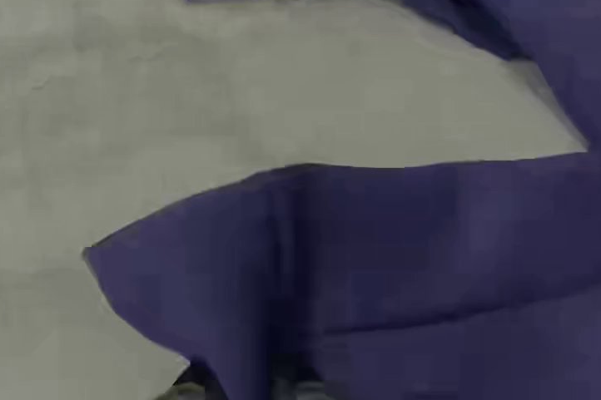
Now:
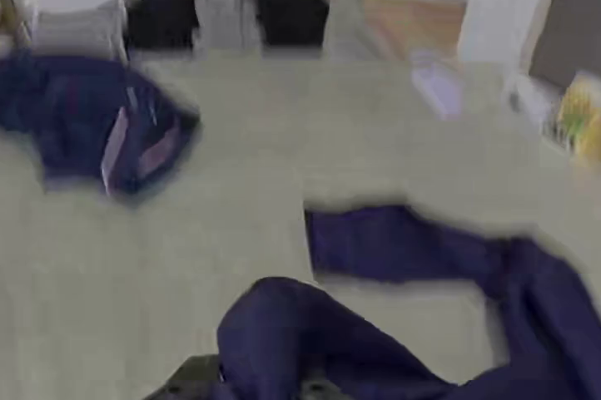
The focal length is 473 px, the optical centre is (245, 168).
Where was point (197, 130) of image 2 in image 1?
out of view
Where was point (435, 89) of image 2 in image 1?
out of view
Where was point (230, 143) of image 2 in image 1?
out of view
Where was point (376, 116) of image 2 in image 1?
out of view
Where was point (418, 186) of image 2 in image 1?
out of view
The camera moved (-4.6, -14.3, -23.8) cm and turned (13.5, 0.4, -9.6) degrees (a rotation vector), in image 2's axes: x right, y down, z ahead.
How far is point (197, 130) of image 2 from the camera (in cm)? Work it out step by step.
In image 1: out of view, so can't triangulate
Estimated depth ~ 66.7 cm
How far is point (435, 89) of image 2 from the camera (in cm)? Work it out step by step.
In image 1: out of view, so can't triangulate
Estimated depth ~ 82.0 cm
